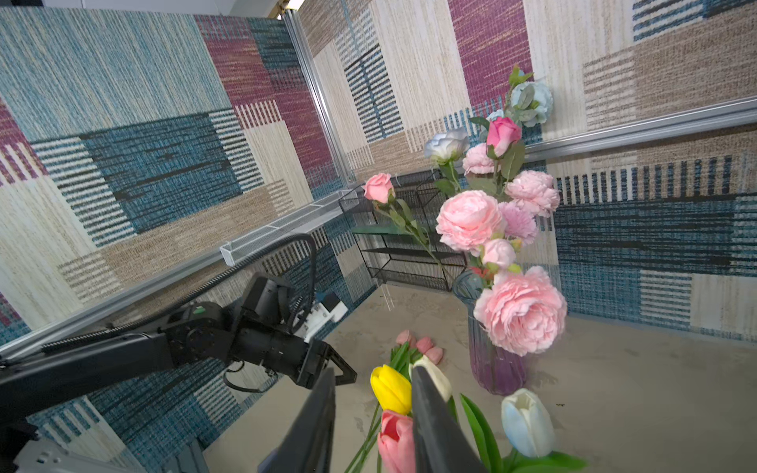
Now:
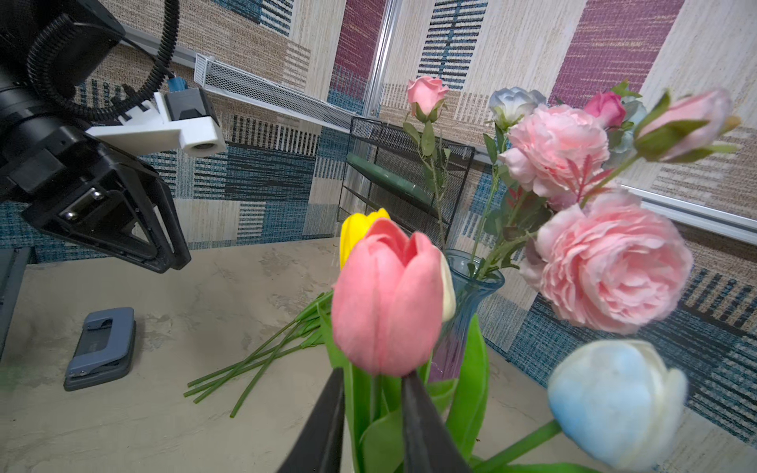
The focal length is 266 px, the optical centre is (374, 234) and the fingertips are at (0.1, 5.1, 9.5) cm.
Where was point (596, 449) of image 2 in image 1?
[524, 453]
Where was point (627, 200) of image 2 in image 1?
[508, 277]
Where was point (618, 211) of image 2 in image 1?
[506, 289]
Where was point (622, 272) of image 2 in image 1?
[522, 325]
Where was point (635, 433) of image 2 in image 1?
[530, 443]
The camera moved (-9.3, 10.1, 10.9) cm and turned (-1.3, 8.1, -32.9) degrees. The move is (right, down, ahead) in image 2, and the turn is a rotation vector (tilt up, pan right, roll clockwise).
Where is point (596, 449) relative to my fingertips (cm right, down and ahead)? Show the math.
Match in image 1: (524, 453)
Lens distortion: small
Corrected for the turn = (524, 453) rotated by (1.3, -8.1, 32.9) degrees = (347, 470)
Disparity in x = 347 − 596 = -249 px
Pixels from centre = 347 − 374 = -27 px
Depth = (focal length × move right − pixels from centre × move ahead) / disparity = (266 × (-9.3) − (-27) × 10.9) / (-249) = (-2473.8 − (-294.3)) / (-249) = -2179.5 / (-249) = 8.8 cm
Right of the camera ≈ 7.3 cm
Down from the camera ≈ 6.6 cm
From the fingertips = (right, down, depth) − fingertips = (7.3, 6.6, 8.8) − (0.1, 5.1, 9.5) = (7.2, 1.5, -0.7) cm
Is that point where the fingertips would close? no
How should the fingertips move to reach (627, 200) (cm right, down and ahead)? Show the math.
Match in image 1: (508, 277)
Lens distortion: small
Corrected for the turn = (508, 277) rotated by (1.3, -8.1, 32.9) degrees = (425, 321)
Disparity in x = 425 − 627 = -202 px
Pixels from centre = 425 − 374 = 51 px
Depth = (focal length × move right − pixels from centre × move ahead) / disparity = (266 × (-9.3) − 51 × 10.9) / (-202) = (-2473.8 − 555.9) / (-202) = -3029.7 / (-202) = 15.0 cm
Right of the camera = (x − centre x) × depth / focal length = (627 − 374) × 15.0 / 266 = 14.3 cm
Down from the camera = (y − centre y) × depth / focal length = (200 − 234) × 15.0 / 266 = -1.9 cm
From the fingertips = (right, down, depth) − fingertips = (14.3, -1.9, 15.0) − (0.1, 5.1, 9.5) = (14.2, -7.0, 5.5) cm
Is that point where the fingertips would close? no
